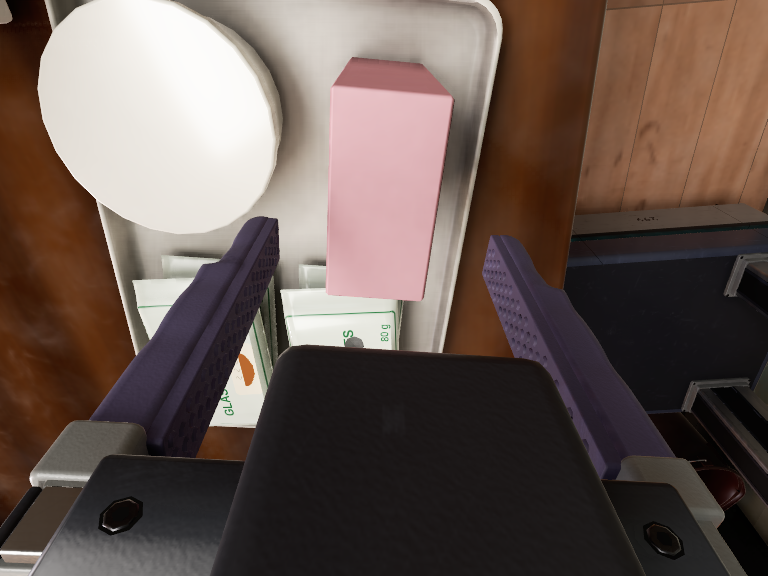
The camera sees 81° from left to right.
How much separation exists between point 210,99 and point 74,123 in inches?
3.13

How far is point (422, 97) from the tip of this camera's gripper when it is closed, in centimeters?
6.0

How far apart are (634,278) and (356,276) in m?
0.93

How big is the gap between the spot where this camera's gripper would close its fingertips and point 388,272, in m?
0.04

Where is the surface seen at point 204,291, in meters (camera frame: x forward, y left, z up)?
(0.115, 0.046, -0.001)

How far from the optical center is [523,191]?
342 mm

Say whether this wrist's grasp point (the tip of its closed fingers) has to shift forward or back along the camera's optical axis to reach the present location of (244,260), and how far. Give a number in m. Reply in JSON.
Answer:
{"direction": "back", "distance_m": 0.035}

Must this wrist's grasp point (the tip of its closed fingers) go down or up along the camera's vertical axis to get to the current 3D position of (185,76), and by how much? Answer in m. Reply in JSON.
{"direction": "up", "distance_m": 0.098}

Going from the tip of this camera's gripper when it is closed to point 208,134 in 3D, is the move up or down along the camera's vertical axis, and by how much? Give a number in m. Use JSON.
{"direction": "up", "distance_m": 0.072}

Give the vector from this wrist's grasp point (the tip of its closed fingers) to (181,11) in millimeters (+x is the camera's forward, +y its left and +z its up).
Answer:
(57, 101, 123)

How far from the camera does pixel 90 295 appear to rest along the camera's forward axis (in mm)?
386

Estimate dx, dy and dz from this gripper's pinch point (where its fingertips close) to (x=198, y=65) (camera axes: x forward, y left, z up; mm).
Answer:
(70, 98, 102)

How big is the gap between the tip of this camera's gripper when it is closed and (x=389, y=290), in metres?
0.05

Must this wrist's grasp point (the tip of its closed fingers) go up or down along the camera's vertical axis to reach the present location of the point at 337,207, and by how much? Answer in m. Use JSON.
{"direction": "up", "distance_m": 0.020}

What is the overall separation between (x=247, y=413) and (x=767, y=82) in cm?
128.7

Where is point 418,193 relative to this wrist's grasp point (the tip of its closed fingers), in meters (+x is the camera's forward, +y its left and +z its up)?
(0.025, -0.015, 0.025)

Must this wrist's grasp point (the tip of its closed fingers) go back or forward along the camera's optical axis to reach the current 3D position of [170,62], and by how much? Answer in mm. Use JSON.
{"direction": "forward", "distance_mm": 69}

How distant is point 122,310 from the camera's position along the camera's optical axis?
0.39 metres

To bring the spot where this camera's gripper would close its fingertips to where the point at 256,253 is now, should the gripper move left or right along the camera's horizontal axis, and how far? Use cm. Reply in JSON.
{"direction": "left", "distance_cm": 3.9}

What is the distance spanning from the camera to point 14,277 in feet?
1.23
